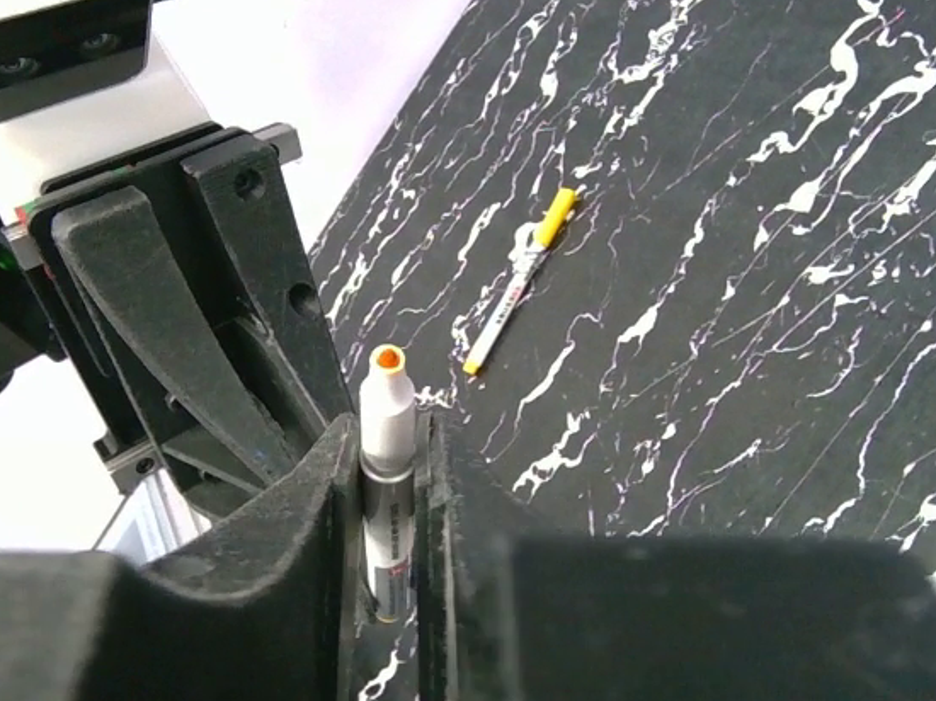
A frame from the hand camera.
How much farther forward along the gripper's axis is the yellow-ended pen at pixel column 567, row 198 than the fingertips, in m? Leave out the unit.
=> 0.312
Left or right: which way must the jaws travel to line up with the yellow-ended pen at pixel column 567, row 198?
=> right
